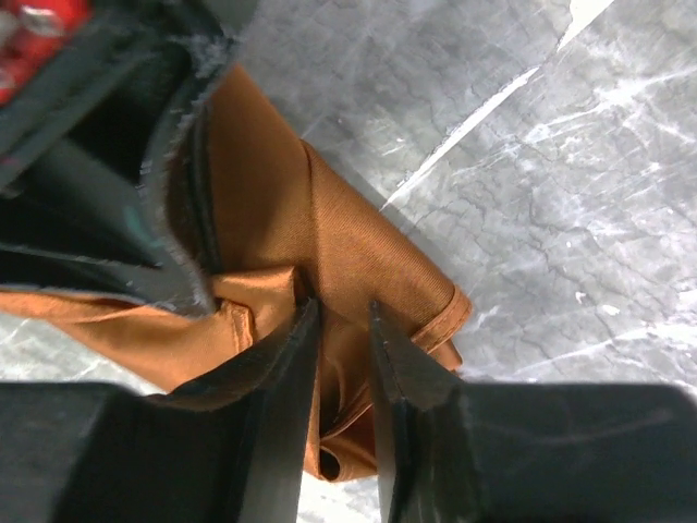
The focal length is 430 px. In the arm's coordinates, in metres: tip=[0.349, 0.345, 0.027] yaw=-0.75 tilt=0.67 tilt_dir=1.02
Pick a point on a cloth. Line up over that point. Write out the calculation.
Cloth: pixel (291, 222)
Spot straight below the gripper: (341, 311)
Offset right in the image: about -0.016 m
Offset up in the image: about 0.032 m
Image right, in the arm's axes = (cos(yaw), sin(yaw)) = (cos(-0.75), sin(-0.75)) = (0.732, -0.682)
Image up, in the arm's axes = (-sin(yaw), cos(yaw)) = (0.682, 0.732)
Move = offset right * image right + offset up * image up = -0.016 * (0.732, -0.682) + 0.032 * (0.682, 0.732) = (0.010, 0.034) m
Goal = tip + move = (0.349, 0.345) + (0.010, 0.034) = (0.359, 0.379) m
Distance to move = sqrt(0.010^2 + 0.034^2) = 0.035 m
Lined up before moving (within 0.02 m)? 0.035 >= 0.02, so no
